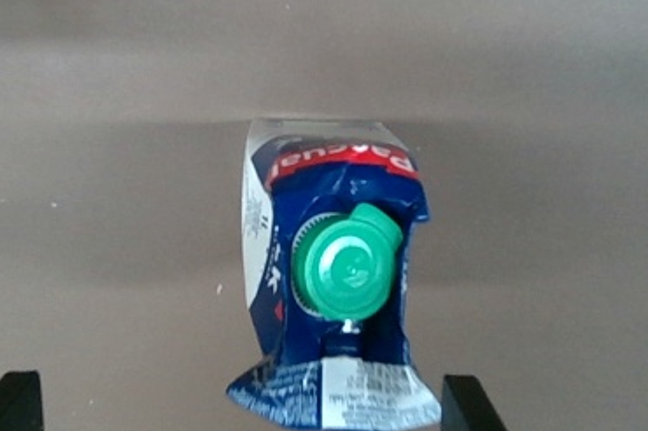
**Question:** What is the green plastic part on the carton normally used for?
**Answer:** Closing the carton and opening it to pour

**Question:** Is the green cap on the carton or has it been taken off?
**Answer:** The green cap is on the carton.

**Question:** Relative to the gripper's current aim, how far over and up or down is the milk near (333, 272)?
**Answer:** Right 2.5 cm, up 2.6 cm

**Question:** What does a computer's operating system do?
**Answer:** It manages the computer's hardware and lets other programs run on it.

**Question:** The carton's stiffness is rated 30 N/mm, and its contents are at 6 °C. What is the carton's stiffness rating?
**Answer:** 30 N/mm

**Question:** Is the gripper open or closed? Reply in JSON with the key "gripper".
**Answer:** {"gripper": "open"}

